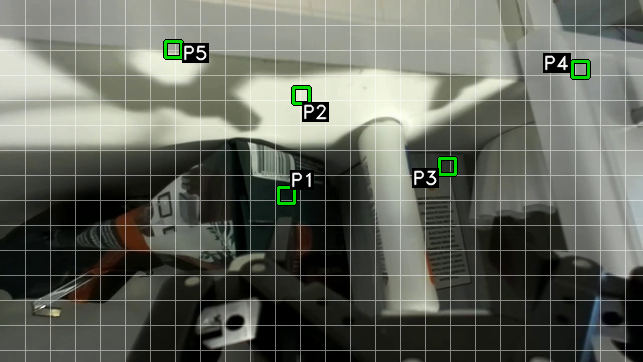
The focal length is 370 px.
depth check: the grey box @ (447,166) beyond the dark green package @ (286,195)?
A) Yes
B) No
A
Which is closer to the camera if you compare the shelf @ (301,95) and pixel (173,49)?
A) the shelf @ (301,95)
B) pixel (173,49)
B
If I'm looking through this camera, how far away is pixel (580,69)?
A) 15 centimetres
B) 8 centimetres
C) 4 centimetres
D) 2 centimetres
A
